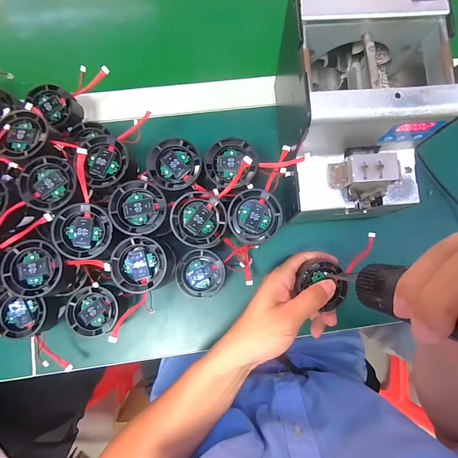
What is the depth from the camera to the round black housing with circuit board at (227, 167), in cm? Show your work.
Opposite edges: (204, 162), (258, 162)
Real size parallel to the image plane ≈ 5.5 cm
Size in the image = 258 - 204 = 54 px
Focal length ≈ 270 px
Distance from the camera = focal length · real size / size in the image = 270 · 5.5 / 54 = 27.5 cm
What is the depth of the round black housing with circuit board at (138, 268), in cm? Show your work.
Opposite edges: (110, 265), (175, 265)
Real size parallel to the image plane ≈ 6.5 cm
Size in the image = 175 - 110 = 65 px
Distance from the camera = focal length · real size / size in the image = 270 · 6.5 / 65 = 27.0 cm
